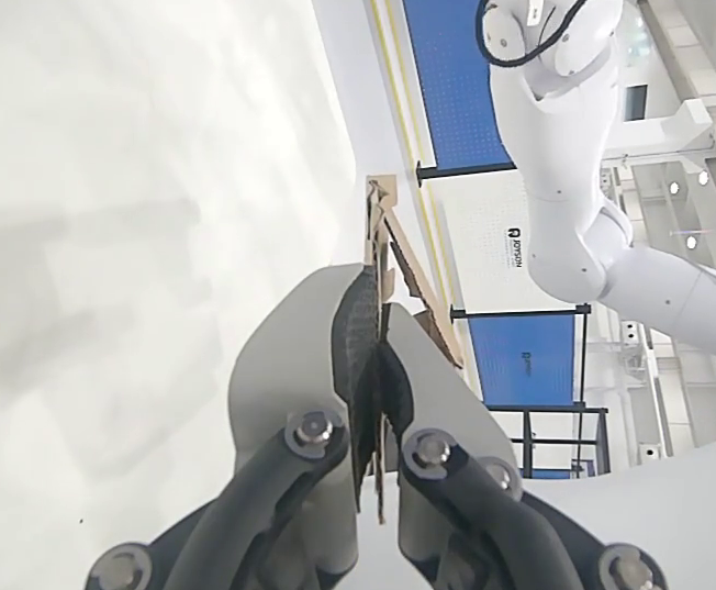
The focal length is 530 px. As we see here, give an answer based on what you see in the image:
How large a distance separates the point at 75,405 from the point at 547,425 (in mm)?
3727

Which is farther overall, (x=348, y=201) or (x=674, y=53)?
(x=674, y=53)

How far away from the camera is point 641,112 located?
6100mm

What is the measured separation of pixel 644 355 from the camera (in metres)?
5.08

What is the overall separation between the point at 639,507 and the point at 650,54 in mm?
7065

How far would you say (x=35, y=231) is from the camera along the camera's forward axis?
268mm

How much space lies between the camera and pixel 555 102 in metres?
0.47

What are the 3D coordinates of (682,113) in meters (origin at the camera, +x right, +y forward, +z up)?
(3.505, 5.489, 1.964)

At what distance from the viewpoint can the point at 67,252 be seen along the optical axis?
28.8cm

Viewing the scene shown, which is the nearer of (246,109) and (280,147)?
(246,109)

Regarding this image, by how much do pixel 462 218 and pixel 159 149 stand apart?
3.69 meters

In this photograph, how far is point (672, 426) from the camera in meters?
4.85

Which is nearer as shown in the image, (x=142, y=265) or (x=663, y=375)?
(x=142, y=265)

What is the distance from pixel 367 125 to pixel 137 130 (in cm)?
253.1

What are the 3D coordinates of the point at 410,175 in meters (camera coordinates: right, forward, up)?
(0.346, 3.500, 0.791)

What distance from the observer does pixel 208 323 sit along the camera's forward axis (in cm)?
40.9

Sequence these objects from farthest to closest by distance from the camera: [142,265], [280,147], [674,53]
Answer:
[674,53]
[280,147]
[142,265]

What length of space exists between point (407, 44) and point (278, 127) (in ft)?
9.67

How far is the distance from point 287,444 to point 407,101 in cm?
357.9

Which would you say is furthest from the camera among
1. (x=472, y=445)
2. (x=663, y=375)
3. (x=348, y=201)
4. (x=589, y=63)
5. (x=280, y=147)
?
(x=663, y=375)

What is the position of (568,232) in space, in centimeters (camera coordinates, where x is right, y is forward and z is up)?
(23.7, 58.3, 7.1)

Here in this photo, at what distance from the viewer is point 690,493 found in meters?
0.43

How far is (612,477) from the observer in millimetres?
503
